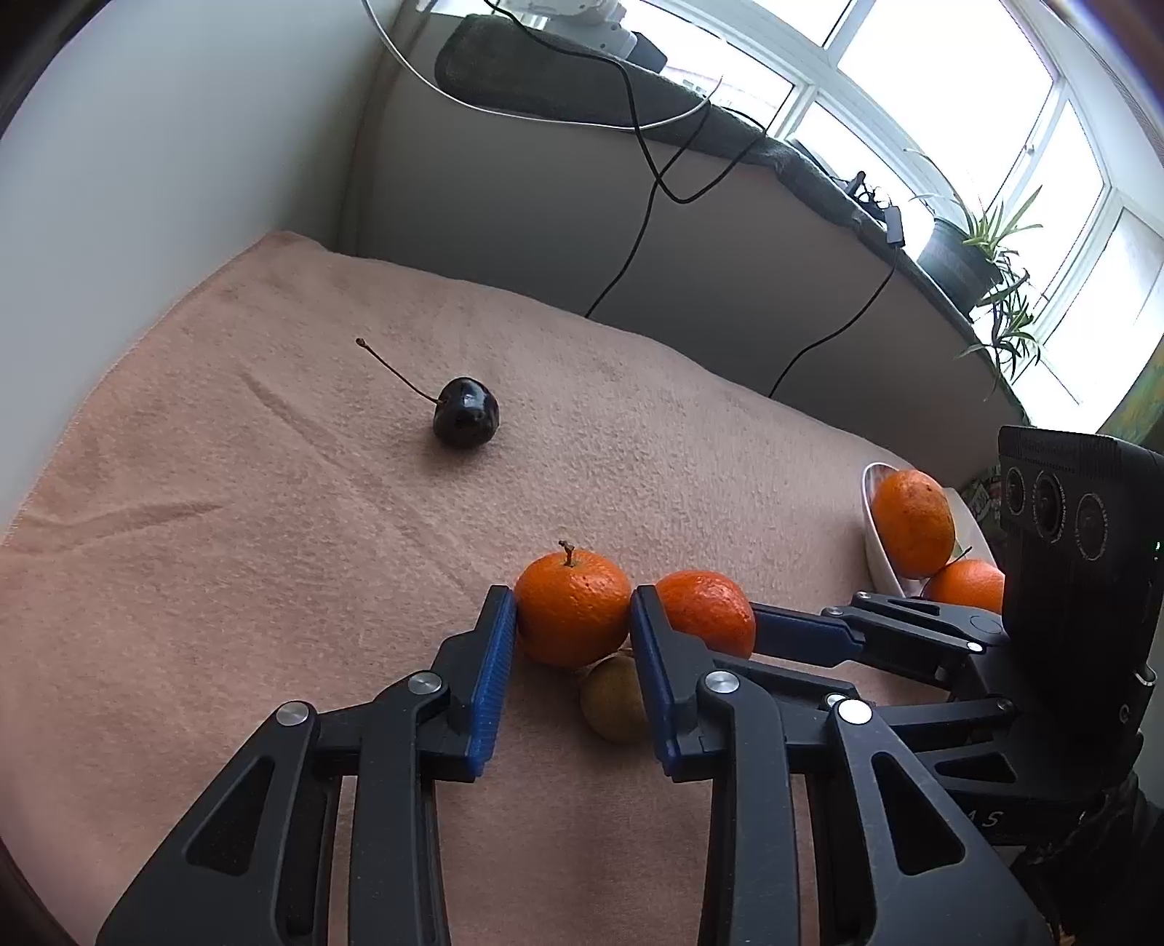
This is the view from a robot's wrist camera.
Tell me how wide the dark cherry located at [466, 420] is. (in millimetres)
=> Approximately 26 mm.
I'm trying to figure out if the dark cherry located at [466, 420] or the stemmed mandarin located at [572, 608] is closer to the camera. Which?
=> The stemmed mandarin.
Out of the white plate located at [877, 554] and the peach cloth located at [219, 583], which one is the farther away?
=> The white plate.
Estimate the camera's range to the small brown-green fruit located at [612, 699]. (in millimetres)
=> Approximately 115 mm.
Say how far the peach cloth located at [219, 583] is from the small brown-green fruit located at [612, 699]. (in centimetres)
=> Approximately 12.1 cm.
